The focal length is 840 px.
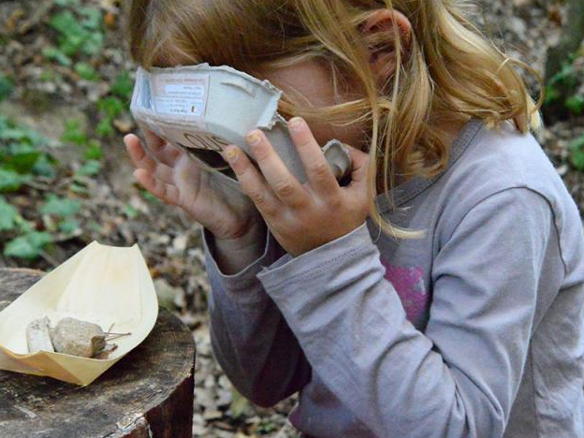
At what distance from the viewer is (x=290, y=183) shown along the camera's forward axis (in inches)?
49.3

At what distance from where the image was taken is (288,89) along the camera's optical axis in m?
1.32

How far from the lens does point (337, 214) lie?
1.28m

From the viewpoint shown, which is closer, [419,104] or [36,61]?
[419,104]

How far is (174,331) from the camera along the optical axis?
1.57 metres

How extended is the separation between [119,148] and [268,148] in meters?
2.82

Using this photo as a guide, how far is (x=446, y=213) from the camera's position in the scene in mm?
1368

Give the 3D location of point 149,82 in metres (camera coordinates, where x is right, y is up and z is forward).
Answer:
(-0.24, 0.22, 1.38)

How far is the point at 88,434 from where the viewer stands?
1224mm

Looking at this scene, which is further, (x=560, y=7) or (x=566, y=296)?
(x=560, y=7)

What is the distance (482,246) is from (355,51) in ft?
1.18

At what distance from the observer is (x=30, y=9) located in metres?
4.49

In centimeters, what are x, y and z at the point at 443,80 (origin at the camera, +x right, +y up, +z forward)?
(25, 23, 140)

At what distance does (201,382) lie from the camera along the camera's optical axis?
2.87 m

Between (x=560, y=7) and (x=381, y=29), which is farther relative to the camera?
(x=560, y=7)

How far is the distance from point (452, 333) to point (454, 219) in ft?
0.60

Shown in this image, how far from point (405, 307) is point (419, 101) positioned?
1.17 feet

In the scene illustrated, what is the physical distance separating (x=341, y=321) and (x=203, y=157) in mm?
438

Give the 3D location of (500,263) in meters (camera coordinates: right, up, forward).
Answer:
(0.31, -0.07, 1.27)

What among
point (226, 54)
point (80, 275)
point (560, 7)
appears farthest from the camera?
point (560, 7)

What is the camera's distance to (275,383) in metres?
1.80

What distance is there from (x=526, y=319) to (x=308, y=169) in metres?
0.41

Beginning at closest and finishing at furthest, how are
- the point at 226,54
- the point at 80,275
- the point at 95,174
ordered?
the point at 226,54, the point at 80,275, the point at 95,174
